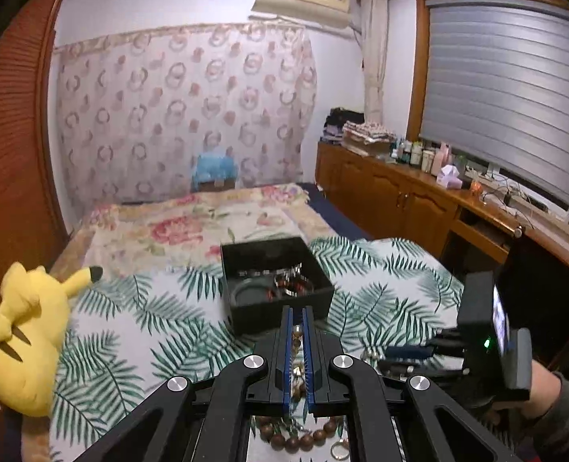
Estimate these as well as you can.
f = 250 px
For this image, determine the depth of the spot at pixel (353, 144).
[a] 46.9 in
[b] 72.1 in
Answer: b
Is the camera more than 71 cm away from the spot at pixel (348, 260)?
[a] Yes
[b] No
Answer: b
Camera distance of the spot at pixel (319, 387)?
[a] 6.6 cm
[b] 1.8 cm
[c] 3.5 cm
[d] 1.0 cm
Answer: a
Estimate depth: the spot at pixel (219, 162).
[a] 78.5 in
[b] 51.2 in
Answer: a
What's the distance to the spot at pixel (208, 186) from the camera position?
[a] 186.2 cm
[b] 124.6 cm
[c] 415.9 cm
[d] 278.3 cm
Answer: a
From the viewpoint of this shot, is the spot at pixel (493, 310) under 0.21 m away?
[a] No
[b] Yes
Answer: b
